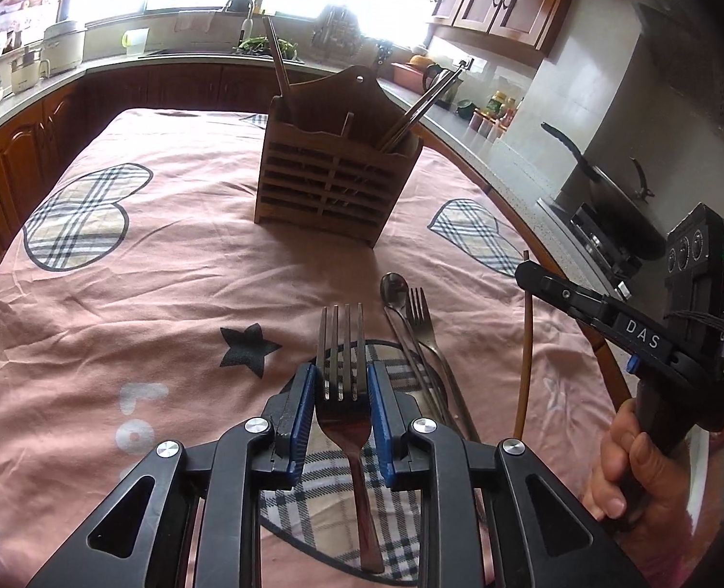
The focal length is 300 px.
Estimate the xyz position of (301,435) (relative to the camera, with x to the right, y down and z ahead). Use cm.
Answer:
(-1.7, 4.2, 8.0)

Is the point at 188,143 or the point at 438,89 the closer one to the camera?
the point at 438,89

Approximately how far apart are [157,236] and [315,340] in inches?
7.39

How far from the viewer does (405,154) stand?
27.4cm

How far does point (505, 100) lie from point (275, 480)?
1578 mm

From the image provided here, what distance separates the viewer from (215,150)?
14.81 inches

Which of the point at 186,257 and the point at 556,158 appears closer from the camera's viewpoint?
the point at 186,257

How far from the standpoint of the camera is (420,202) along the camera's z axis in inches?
18.57

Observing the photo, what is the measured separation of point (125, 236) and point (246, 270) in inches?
5.32

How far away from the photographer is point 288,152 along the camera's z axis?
251 millimetres

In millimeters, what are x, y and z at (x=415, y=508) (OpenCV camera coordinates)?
(41, 151, 168)

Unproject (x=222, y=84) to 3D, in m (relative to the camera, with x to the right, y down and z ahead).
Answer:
(-0.592, -0.931, 0.961)

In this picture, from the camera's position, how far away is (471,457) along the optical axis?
6.9cm

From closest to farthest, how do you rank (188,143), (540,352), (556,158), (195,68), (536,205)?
1. (540,352)
2. (188,143)
3. (536,205)
4. (556,158)
5. (195,68)

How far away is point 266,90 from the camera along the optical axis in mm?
1062

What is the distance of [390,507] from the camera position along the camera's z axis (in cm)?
16.5

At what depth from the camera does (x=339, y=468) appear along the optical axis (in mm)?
174

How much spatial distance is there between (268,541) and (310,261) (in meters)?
0.24

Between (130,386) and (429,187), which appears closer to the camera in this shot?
(130,386)

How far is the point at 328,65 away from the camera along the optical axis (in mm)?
1253

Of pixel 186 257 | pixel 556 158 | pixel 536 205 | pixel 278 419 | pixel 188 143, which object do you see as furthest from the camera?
pixel 556 158

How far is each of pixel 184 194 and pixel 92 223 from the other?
0.12 meters

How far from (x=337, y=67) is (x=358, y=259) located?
4.934 feet
